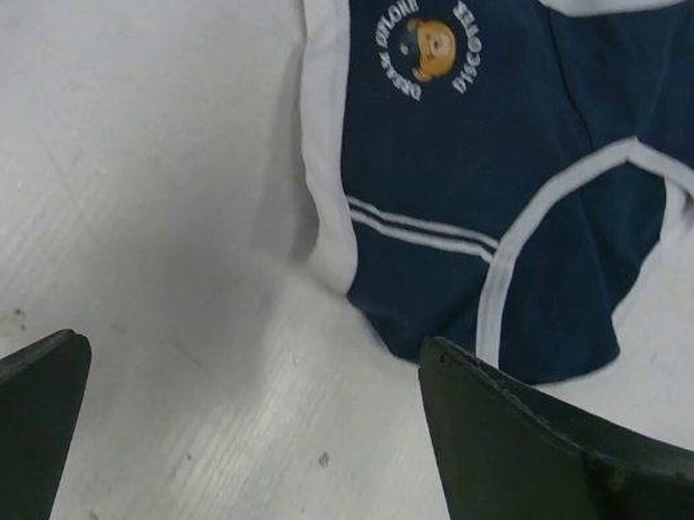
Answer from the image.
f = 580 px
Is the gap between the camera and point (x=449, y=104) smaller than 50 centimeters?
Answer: yes
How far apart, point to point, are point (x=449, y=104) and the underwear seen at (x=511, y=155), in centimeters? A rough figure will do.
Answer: 3 centimeters
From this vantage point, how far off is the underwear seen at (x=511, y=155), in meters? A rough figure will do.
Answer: 0.23 meters
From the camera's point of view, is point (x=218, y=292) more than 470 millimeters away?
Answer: no
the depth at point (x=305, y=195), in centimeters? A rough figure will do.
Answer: 22 centimeters
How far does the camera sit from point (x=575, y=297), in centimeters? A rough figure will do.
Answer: 25 centimeters
